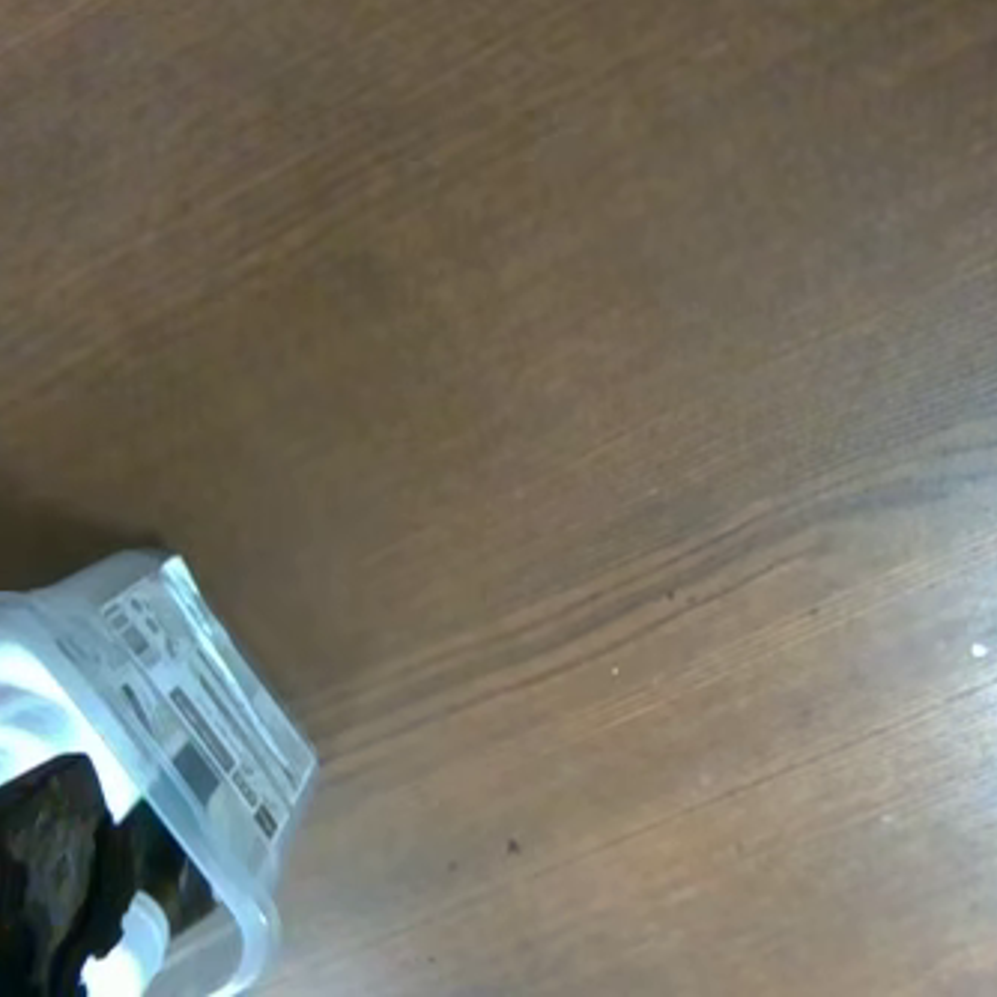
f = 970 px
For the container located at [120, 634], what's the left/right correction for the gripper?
Left: 0.135 m
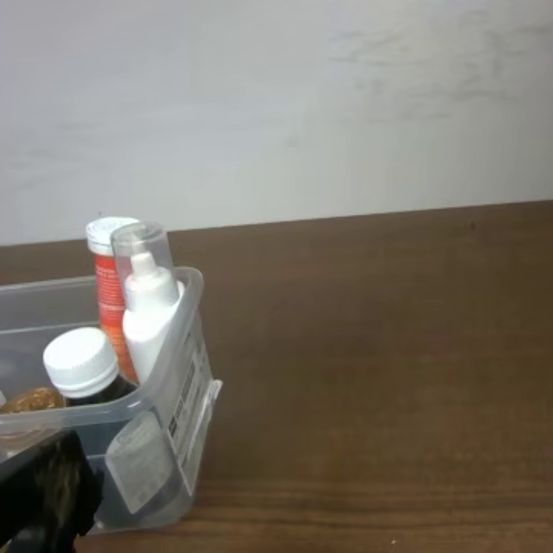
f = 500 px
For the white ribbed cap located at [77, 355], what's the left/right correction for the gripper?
Left: 0.114 m
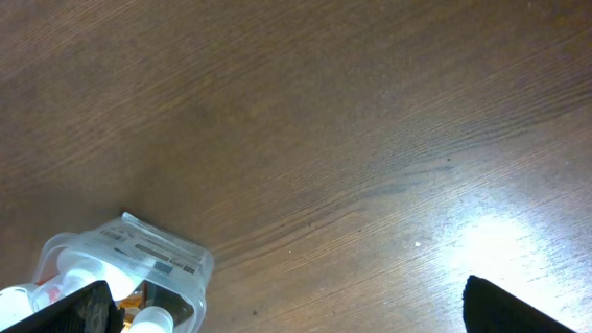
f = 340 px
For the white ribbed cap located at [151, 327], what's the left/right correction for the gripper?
Left: 0.097 m
